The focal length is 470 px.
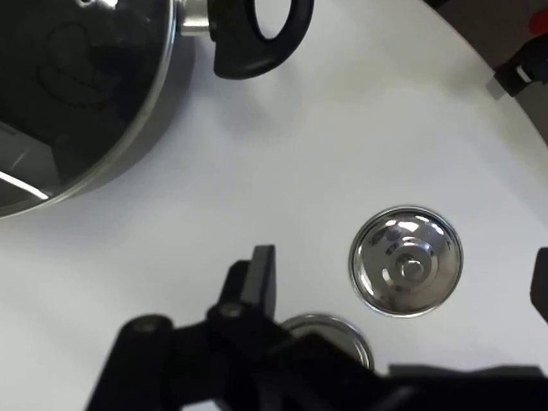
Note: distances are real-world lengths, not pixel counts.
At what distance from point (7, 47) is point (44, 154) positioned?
0.075 m

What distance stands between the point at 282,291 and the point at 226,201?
0.286 ft

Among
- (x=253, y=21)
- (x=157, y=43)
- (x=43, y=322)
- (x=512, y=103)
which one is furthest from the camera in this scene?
(x=43, y=322)

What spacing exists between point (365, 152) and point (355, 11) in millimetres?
108

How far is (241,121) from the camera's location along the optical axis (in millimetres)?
376

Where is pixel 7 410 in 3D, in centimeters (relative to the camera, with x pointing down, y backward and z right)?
(17.3, -41.8, -22.3)

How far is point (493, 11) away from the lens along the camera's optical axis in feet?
3.534

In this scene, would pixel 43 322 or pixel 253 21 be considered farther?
pixel 43 322

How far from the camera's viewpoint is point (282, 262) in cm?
38.5

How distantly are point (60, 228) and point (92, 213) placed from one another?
28 mm

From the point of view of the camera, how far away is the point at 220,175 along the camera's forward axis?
38.1 centimetres

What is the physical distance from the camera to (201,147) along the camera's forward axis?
14.95 inches

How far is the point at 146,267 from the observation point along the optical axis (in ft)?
1.285

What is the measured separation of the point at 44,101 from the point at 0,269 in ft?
0.518

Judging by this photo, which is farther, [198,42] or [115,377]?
[198,42]

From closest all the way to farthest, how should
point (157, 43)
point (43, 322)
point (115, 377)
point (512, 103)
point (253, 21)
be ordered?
point (115, 377) → point (253, 21) → point (157, 43) → point (512, 103) → point (43, 322)

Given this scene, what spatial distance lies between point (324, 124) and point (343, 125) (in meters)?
0.015

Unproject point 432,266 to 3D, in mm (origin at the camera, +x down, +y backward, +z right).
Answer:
(50, -377, 130)

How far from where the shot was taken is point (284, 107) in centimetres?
37.3

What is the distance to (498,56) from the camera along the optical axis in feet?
3.568

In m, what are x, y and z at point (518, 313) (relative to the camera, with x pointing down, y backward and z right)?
(0.091, -0.381, 0.206)

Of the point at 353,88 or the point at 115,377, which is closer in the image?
the point at 115,377

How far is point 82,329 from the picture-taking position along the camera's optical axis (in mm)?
400
